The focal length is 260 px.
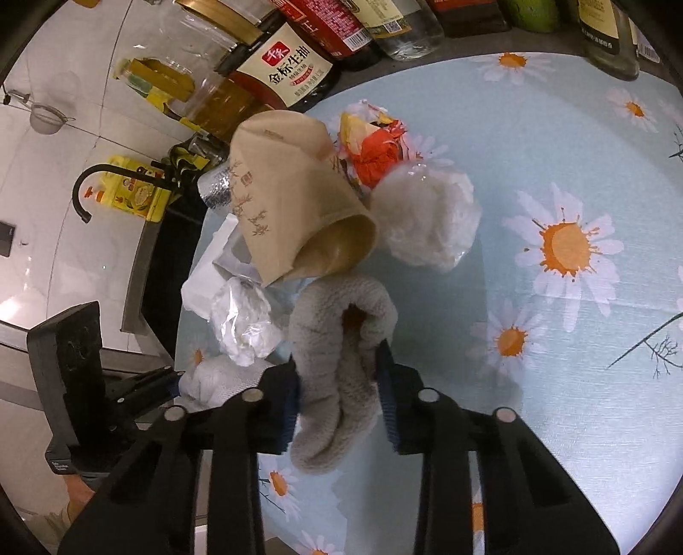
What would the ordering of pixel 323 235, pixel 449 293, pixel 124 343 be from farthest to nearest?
pixel 124 343 > pixel 449 293 > pixel 323 235

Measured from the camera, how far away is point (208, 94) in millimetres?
233

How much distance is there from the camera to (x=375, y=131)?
0.385 ft

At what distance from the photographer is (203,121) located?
271mm

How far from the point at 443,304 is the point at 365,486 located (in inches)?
4.48

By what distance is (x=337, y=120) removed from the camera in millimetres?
208

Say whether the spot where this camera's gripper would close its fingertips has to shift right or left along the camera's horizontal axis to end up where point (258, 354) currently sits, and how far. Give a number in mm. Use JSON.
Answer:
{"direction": "left", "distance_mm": 52}

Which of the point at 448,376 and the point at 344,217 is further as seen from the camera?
the point at 448,376

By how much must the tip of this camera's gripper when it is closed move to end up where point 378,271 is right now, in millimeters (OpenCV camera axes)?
(22, -43, 20)

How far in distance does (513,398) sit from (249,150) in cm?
16.1

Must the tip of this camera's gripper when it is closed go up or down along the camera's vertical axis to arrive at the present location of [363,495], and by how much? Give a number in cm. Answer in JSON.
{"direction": "down", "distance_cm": 9.0}

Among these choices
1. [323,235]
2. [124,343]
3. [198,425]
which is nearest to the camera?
[198,425]

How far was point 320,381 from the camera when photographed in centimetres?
9.6

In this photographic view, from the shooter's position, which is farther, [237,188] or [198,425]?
[237,188]

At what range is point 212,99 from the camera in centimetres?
24.1

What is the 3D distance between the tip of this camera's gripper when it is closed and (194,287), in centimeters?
12.9

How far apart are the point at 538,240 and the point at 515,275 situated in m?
0.022

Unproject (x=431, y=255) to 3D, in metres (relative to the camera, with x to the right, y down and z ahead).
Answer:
(0.037, -0.011, 0.100)

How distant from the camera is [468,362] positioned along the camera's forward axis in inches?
4.23

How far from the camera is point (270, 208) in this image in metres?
0.105

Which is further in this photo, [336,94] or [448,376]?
[336,94]

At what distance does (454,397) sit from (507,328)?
0.040 meters

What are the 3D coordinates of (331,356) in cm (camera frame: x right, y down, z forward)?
(-0.2, 2.8, 9.8)

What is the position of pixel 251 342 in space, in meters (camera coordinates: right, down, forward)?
(-0.054, 0.037, 0.155)

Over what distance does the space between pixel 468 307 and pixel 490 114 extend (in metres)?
0.123

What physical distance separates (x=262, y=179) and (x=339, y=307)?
62 mm

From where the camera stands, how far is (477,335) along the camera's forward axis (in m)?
0.108
